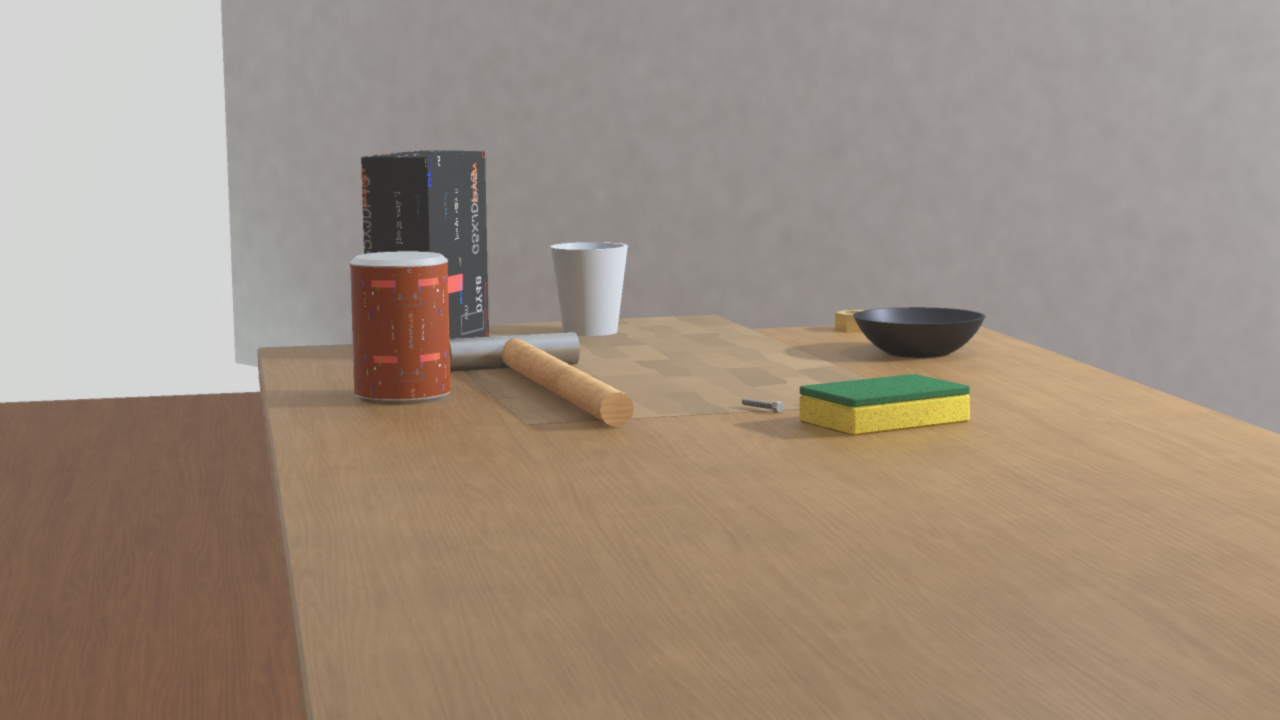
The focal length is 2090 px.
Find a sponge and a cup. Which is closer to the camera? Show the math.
Sponge: at (884, 404), depth ≈ 145.1 cm
Cup: at (589, 286), depth ≈ 193.4 cm
Depths: 145.1 < 193.4
Answer: sponge
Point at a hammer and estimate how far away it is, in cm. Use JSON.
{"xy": [545, 369], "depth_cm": 162.0}
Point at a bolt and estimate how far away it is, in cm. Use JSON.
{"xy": [767, 405], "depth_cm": 153.9}
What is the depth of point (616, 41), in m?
5.264
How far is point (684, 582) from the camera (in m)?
1.055
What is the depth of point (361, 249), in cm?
615.7
